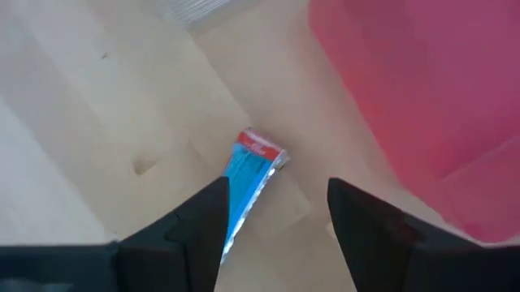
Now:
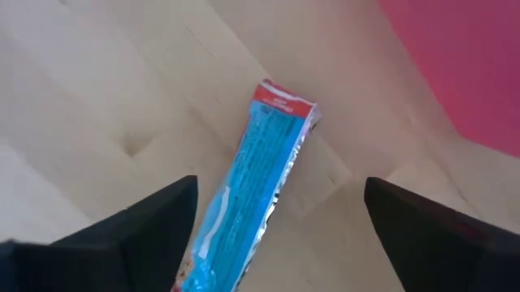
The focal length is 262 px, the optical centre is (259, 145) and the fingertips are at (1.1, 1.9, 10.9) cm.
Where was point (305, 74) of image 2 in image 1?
[279, 123]
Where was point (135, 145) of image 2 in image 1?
[141, 167]
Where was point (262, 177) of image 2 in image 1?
[232, 202]
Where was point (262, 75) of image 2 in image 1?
[245, 121]
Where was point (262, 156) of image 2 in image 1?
[236, 188]
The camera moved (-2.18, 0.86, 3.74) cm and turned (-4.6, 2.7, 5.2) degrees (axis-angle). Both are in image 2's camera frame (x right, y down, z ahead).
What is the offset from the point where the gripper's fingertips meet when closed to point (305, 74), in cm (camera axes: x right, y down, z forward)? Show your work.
In image 1: (279, 123)
Lens distortion: small
Without the rotation = (279, 123) rotated by (4.6, -2.7, -5.2) degrees = (264, 101)
Shift in x = 264 - 305 = -41 px
Pixels from centre = 264 - 259 = 5 px
Depth = (focal length * move right - pixels from centre * move ahead) / shift = (262 * (-2.18) - 5 * 3.74) / (-41) = (-571.16 - 18.7) / (-41) = -589.86 / (-41) = 14.4 cm
Right of the camera = (x - centre x) * depth / focal length = (305 - 259) * 14.4 / 262 = 2.5 cm
Down from the camera = (y - centre y) * depth / focal length = (74 - 145) * 14.4 / 262 = -3.9 cm
From the fingertips = (right, down, depth) - fingertips = (2.5, -3.9, 14.4) - (1.1, 1.9, 10.9) = (1.4, -5.8, 3.5) cm
Between the fingers? no
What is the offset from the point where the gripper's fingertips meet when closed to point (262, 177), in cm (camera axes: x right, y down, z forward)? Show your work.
In image 1: (232, 202)
Lens distortion: small
Without the rotation = (232, 202) rotated by (4.6, -2.7, -5.2) degrees = (224, 183)
Shift in x = 224 - 262 = -38 px
Pixels from centre = 224 - 259 = -35 px
Depth = (focal length * move right - pixels from centre * move ahead) / shift = (262 * (-2.18) - (-35) * 3.74) / (-38) = (-571.16 - (-130.9)) / (-38) = -440.26 / (-38) = 11.6 cm
Right of the camera = (x - centre x) * depth / focal length = (262 - 259) * 11.6 / 262 = 0.1 cm
Down from the camera = (y - centre y) * depth / focal length = (177 - 145) * 11.6 / 262 = 1.4 cm
From the fingertips = (right, down, depth) - fingertips = (0.1, 1.4, 11.6) - (1.1, 1.9, 10.9) = (-1.0, -0.5, 0.7) cm
Between the fingers? maybe
